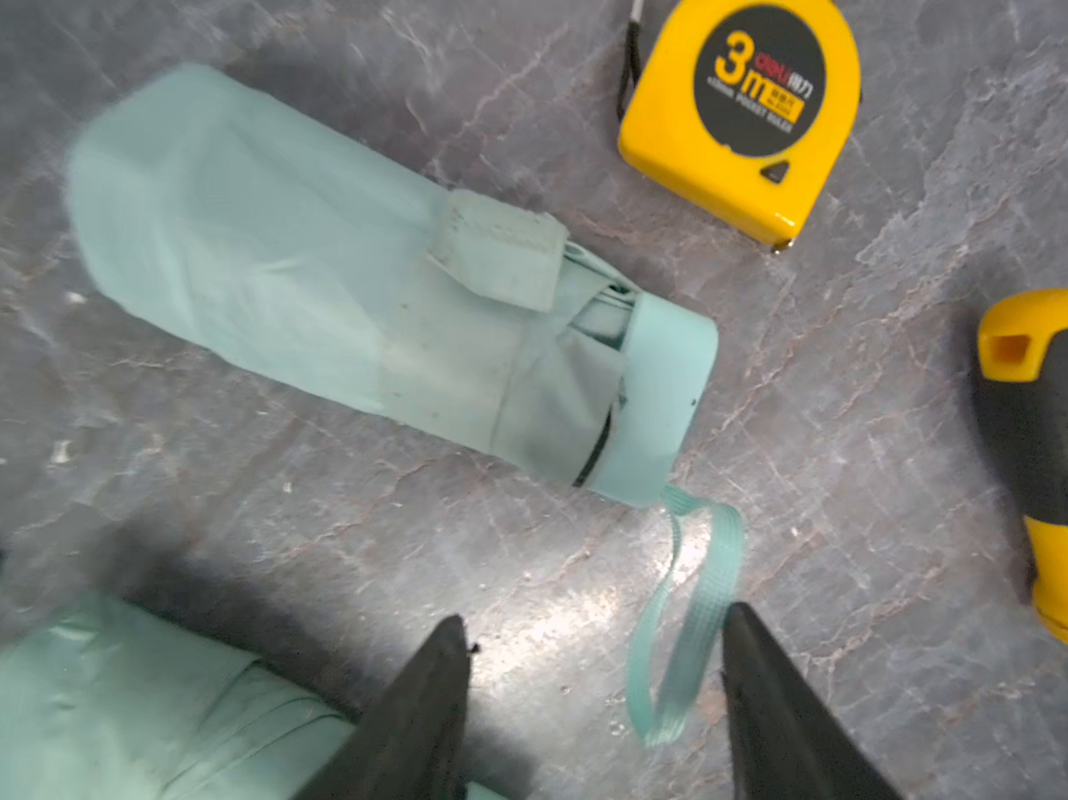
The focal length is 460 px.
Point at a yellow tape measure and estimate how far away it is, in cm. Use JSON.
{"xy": [737, 120], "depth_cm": 12.3}
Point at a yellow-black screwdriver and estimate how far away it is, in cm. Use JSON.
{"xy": [1061, 455], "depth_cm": 13.0}
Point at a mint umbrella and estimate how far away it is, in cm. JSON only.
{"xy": [370, 281], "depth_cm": 11.1}
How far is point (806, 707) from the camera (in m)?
0.072
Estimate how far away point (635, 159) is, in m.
0.134
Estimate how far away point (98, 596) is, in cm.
13.4
